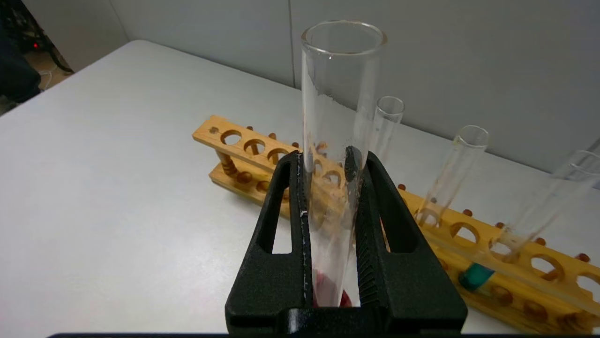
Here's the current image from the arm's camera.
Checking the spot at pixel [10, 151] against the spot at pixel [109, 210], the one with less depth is the spot at pixel [109, 210].
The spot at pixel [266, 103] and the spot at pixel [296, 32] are 117 mm apart.
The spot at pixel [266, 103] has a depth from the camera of 496 mm.
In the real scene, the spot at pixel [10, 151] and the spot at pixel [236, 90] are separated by 339 mm, point to point.
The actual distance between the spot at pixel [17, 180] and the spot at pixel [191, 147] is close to 227 mm.
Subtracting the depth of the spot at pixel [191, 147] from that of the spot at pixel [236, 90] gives 83 mm.
